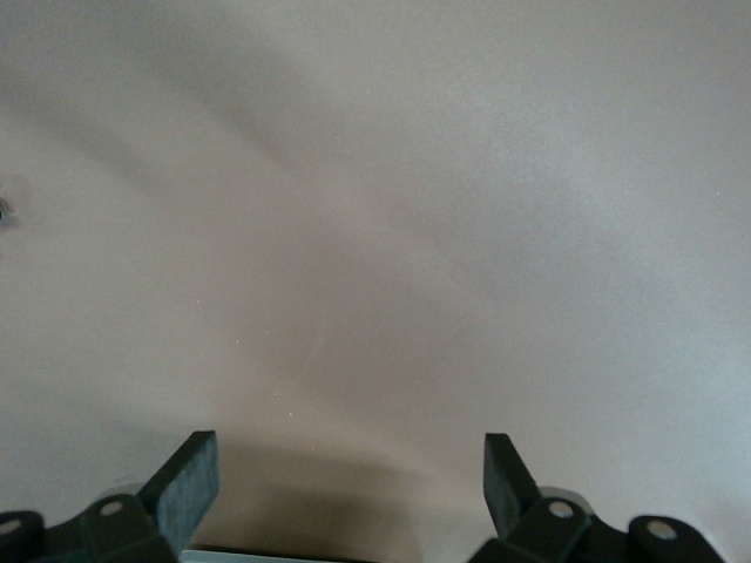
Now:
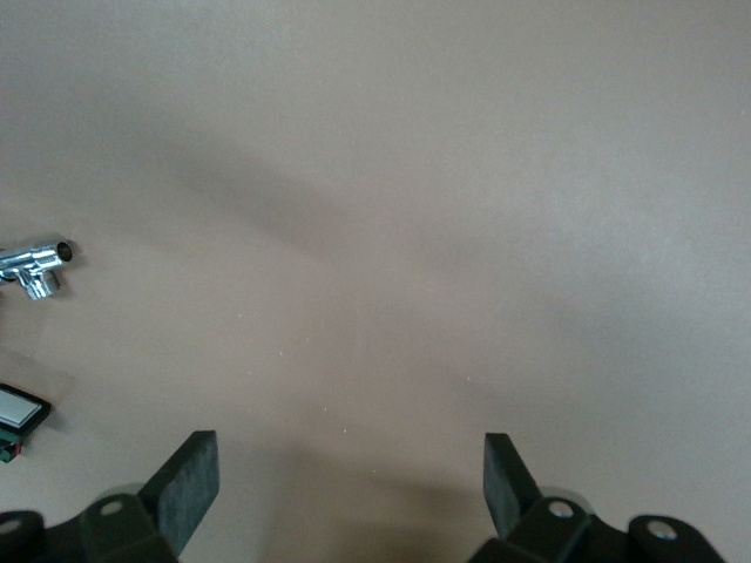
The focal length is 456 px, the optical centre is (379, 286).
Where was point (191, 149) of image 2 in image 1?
[163, 125]
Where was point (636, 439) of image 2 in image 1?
[546, 442]
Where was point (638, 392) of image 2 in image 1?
[559, 408]
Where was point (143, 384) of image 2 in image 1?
[80, 354]
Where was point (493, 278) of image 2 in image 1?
[460, 303]
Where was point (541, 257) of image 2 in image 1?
[508, 291]
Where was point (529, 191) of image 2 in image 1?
[513, 231]
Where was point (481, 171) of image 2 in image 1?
[473, 205]
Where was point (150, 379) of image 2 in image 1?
[89, 351]
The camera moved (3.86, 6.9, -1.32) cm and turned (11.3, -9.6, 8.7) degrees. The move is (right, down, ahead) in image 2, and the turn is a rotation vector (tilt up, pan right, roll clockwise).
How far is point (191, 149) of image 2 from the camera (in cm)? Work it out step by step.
Same point in image 1: (163, 125)
Lens distortion: small
Corrected for the turn = (163, 125) rotated by (-11.3, 9.6, -8.7) degrees = (244, 252)
Disparity in y = 252 - 149 = 103 px
Pixels from centre = 252 - 286 = -34 px
Depth = (focal length × move down - pixels from centre × move ahead) / disparity = (456 × 6.9 - (-34) × (-1.32)) / 103 = (3146.4 - 44.88) / 103 = 3101.52 / 103 = 30.1 cm
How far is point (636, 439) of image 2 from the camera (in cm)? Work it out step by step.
Same point in image 1: (546, 442)
Lens distortion: small
Corrected for the turn = (546, 442) rotated by (-11.3, 9.6, -8.7) degrees = (695, 531)
Disparity in y = 531 - 439 = 92 px
Pixels from centre = 531 - 286 = 245 px
Depth = (focal length × move down - pixels from centre × move ahead) / disparity = (456 × 6.9 - 245 × (-1.32)) / 92 = (3146.4 - (-323.4)) / 92 = 3469.8 / 92 = 37.7 cm
